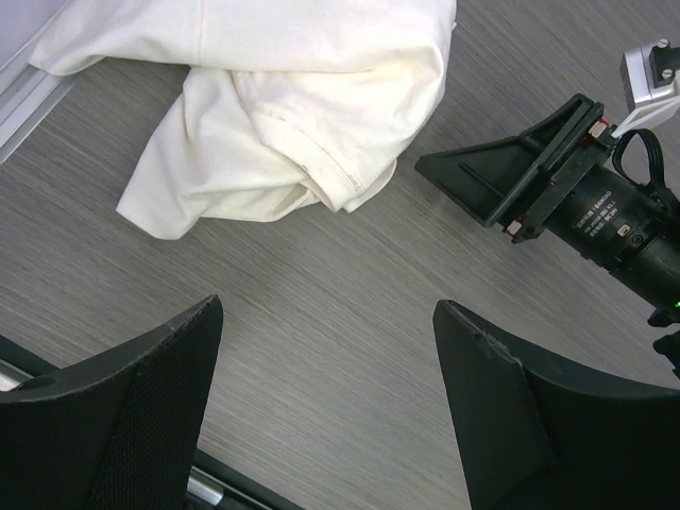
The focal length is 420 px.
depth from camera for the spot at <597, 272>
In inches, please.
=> 17.2 inches
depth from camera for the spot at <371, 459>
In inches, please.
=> 14.4 inches
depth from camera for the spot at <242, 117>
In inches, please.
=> 11.5 inches
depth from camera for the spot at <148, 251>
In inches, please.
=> 12.5 inches
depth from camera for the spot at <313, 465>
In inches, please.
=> 13.8 inches
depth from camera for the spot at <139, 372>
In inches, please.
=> 3.3 inches
